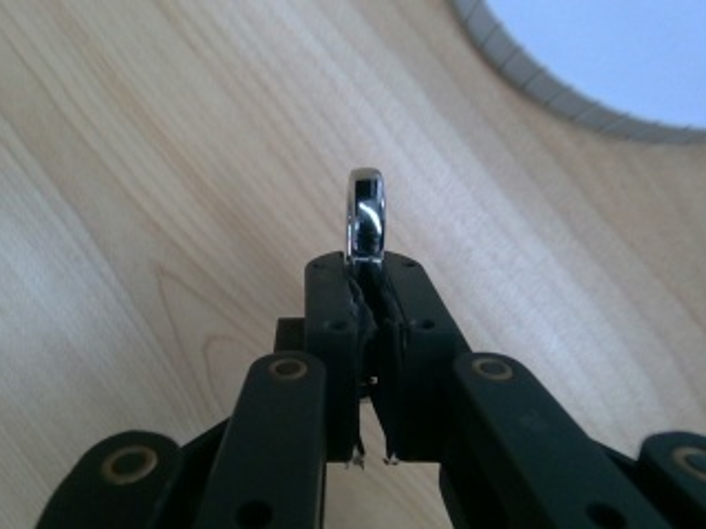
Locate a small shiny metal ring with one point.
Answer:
(365, 217)

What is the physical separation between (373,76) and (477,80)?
36mm

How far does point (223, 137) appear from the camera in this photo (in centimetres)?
16.3

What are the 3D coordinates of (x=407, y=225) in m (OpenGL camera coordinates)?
(0.018, 0.013, -0.167)

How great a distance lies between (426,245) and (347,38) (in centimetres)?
7.7

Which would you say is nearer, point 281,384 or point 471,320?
point 281,384

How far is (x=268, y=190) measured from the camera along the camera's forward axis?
0.536 feet

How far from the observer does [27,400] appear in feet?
0.514

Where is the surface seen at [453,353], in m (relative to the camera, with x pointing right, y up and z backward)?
(0.016, -0.014, -0.079)

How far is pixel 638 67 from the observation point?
6.30 inches

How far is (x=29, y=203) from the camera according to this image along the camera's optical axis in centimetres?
15.7

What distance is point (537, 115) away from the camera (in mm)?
171

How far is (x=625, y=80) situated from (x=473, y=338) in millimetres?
97

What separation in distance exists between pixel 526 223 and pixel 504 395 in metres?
0.115

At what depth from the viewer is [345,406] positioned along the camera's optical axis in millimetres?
78

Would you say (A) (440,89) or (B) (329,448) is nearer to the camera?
(B) (329,448)

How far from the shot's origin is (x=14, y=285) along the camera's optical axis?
157mm
